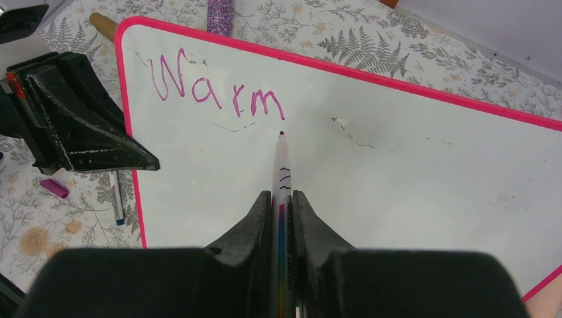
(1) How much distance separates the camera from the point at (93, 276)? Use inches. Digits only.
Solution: 1.2
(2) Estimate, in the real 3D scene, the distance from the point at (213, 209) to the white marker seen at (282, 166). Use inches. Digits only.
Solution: 6.8
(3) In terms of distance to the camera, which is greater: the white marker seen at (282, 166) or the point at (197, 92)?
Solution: point at (197, 92)
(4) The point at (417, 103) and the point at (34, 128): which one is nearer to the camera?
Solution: point at (417, 103)
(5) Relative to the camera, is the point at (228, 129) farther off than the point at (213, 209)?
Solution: nope
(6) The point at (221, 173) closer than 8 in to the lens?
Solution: nope
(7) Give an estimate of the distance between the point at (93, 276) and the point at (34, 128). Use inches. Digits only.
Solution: 11.8
